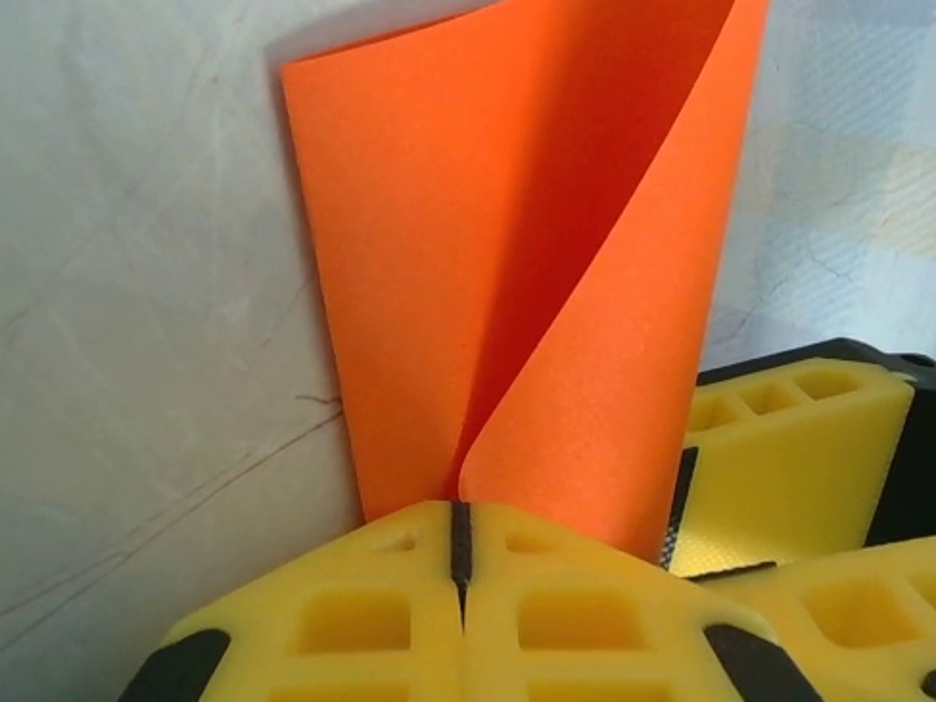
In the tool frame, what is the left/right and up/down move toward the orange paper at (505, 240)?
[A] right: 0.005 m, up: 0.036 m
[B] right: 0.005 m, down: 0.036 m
A
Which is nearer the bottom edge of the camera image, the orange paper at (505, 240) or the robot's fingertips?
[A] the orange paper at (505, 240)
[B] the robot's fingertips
B
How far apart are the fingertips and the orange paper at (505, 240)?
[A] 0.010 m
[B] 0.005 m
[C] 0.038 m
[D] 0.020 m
C
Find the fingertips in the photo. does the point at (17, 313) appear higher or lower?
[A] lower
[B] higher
B
